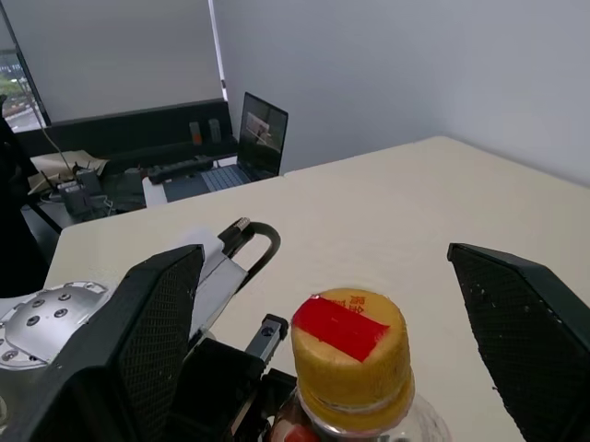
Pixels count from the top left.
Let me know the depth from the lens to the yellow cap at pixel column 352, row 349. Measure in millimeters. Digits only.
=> 77
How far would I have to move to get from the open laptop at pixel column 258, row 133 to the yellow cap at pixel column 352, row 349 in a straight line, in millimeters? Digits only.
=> 993
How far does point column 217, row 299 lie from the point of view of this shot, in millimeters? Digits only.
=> 120
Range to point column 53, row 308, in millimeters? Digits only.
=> 174
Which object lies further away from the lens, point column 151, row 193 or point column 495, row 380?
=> point column 151, row 193
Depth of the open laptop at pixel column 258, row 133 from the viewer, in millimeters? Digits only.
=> 1027
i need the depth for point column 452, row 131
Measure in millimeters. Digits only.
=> 780
